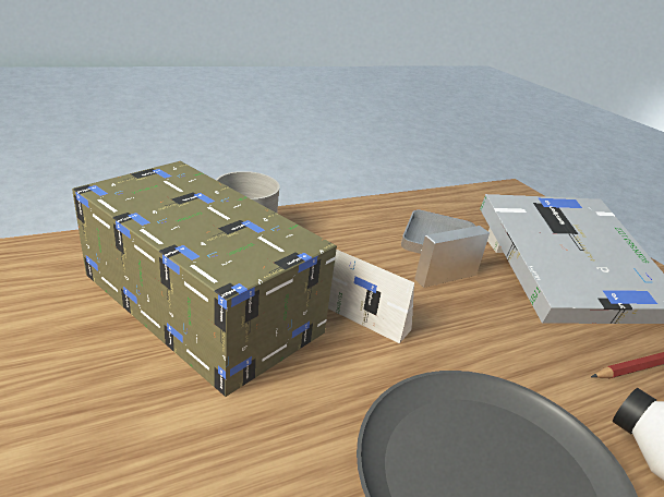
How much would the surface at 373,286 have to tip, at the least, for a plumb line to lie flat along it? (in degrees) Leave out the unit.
0
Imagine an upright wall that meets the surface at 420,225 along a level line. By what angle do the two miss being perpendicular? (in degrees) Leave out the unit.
0
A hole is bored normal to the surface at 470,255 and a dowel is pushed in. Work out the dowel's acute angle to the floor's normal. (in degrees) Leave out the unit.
90
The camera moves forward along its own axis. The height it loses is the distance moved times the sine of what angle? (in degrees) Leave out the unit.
31
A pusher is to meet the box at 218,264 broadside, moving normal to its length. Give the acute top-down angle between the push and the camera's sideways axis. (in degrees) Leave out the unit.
53
